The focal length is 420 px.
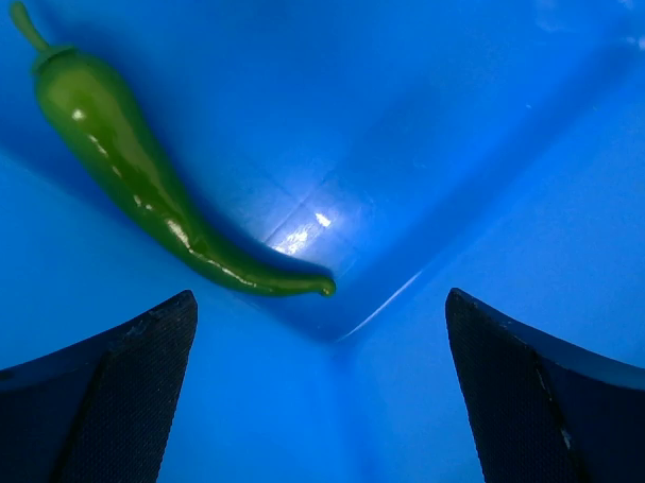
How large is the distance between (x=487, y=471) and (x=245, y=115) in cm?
16.2

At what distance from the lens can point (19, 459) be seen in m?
0.065

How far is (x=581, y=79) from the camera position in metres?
0.214

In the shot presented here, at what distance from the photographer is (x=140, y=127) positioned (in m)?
0.166

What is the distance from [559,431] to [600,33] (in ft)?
0.691

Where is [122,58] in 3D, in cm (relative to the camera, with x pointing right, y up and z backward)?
(-8.1, 7.4, -16.6)

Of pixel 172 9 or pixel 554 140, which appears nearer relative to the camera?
pixel 172 9

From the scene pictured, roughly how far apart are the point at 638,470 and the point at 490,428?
0.167 feet

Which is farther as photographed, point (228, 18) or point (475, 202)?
point (475, 202)

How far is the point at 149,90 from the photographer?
173 mm

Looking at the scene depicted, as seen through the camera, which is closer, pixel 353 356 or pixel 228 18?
pixel 228 18

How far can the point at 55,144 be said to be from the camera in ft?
0.584

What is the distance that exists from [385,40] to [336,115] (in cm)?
3.8

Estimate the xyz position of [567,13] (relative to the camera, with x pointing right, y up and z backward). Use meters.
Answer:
(0.118, 0.110, -0.198)

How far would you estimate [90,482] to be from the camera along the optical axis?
3.27 inches

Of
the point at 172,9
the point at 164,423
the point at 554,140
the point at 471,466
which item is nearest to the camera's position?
the point at 164,423

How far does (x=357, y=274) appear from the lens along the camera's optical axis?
9.35 inches

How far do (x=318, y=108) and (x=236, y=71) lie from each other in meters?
0.039

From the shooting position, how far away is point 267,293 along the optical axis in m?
0.220

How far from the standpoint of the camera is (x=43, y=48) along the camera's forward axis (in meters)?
0.154

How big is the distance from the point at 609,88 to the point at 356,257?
0.159 metres

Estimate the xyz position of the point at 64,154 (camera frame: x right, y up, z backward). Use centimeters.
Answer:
(-11.3, 3.8, -18.0)

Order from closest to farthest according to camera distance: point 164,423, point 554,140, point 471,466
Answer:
point 164,423
point 471,466
point 554,140
